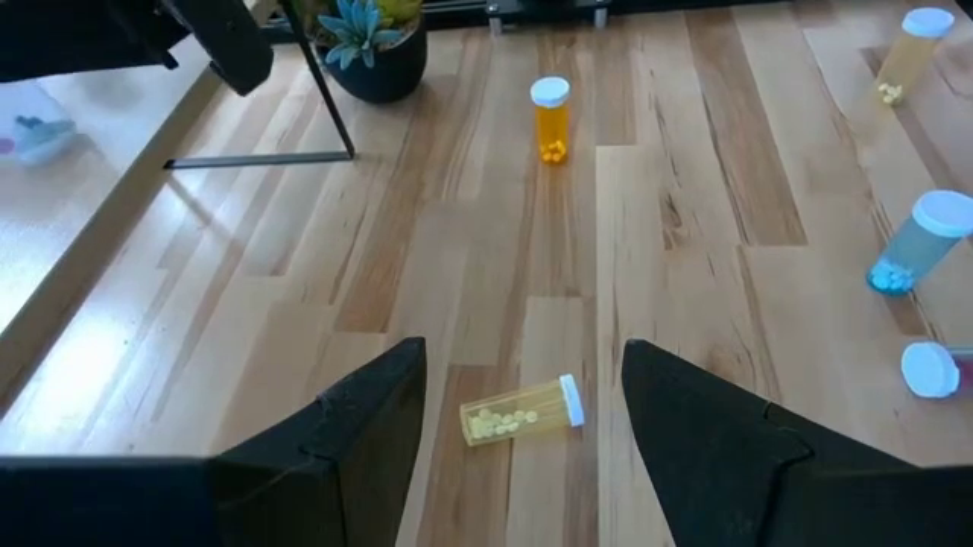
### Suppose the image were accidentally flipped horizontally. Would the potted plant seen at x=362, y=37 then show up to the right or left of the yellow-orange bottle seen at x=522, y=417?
Right

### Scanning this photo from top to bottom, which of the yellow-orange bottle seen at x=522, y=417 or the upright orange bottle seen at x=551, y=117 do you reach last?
The yellow-orange bottle

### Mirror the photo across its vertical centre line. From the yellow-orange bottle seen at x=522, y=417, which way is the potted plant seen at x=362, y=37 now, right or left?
Right

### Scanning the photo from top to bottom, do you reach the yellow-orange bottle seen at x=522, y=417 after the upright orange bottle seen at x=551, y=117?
Yes

